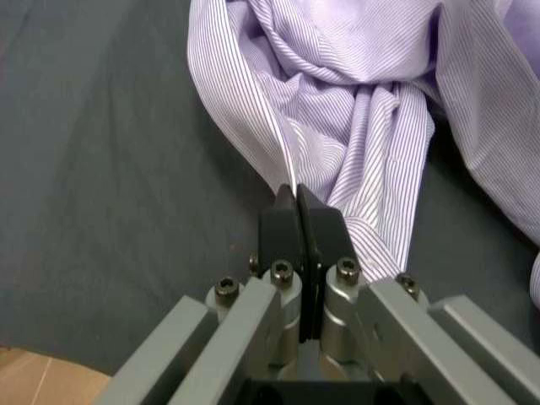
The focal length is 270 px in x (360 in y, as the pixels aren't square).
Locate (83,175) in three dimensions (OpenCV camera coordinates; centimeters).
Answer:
(-13.1, -1.4, 19.3)

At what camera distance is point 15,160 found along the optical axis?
193mm

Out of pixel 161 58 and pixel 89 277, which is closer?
pixel 89 277

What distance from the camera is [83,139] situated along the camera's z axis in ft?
0.64

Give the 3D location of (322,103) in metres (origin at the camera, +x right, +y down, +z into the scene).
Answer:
(0.041, -0.056, 0.206)

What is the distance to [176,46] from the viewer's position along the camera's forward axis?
24.8 cm

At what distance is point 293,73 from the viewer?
0.21m

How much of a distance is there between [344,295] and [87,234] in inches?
7.06

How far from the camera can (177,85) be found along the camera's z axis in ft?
0.76

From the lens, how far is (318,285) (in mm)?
97

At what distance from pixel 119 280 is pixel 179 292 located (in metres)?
0.04

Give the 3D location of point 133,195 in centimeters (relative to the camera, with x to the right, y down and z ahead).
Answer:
(-9.6, -0.4, 19.5)

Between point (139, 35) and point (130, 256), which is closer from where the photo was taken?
point (130, 256)

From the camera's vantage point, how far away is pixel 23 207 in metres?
0.20

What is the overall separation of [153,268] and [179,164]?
6.1 cm

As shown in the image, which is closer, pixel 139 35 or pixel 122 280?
pixel 122 280

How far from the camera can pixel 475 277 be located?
0.24 meters

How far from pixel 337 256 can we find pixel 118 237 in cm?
15.6

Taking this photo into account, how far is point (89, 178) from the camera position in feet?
0.63

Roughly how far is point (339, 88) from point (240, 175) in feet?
0.30

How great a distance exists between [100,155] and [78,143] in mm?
17
